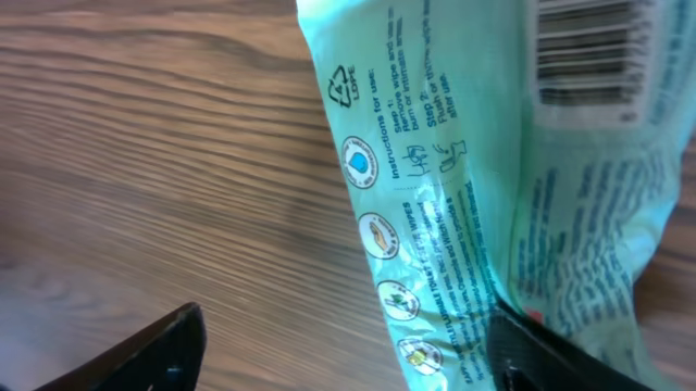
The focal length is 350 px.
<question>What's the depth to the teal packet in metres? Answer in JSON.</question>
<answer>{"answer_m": 0.082}</answer>
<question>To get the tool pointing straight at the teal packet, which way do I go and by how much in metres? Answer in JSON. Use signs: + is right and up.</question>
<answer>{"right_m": 0.039, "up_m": 0.056}</answer>
